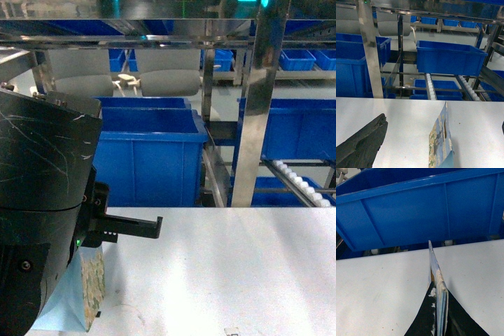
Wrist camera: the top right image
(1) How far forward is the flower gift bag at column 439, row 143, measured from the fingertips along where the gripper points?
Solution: 14.0 cm
